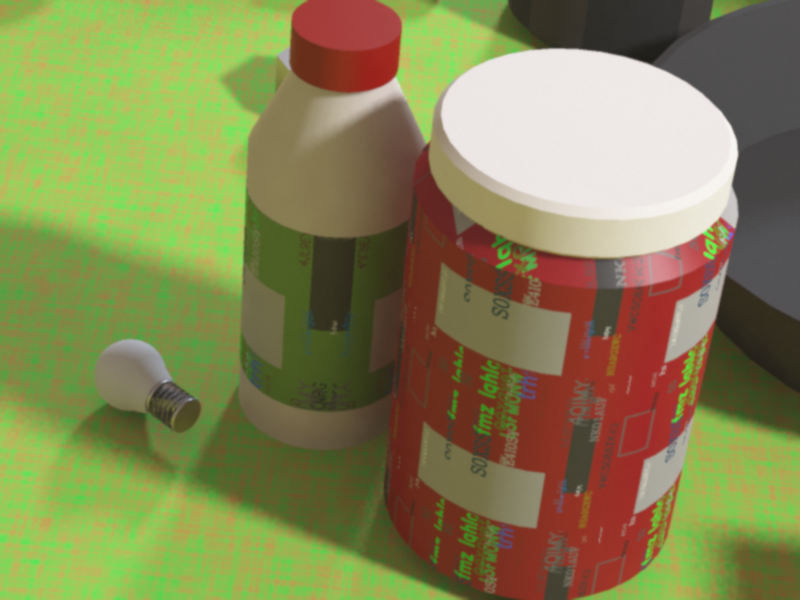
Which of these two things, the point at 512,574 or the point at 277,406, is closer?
the point at 512,574

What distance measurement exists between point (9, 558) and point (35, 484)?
3.0cm

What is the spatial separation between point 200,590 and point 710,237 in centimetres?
17.1

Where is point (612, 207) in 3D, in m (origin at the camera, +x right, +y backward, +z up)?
(0.050, -0.480, 0.022)

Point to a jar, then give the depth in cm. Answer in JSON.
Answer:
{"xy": [556, 320], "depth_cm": 49.4}

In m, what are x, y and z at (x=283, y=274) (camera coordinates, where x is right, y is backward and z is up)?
(-0.033, -0.568, 0.007)

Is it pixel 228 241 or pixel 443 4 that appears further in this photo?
pixel 443 4

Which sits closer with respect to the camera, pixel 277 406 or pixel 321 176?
pixel 321 176

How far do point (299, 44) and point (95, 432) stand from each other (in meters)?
0.141

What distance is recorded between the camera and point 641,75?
0.529 metres

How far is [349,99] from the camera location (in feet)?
1.780

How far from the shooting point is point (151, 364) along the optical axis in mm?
600

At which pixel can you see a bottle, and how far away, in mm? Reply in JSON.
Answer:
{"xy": [328, 231], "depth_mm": 555}

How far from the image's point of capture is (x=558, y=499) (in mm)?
530

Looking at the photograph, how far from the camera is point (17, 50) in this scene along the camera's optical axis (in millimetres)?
770

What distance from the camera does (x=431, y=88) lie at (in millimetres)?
771

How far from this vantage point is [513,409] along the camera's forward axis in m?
0.514

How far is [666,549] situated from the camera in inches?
22.90

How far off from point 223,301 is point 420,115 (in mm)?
137
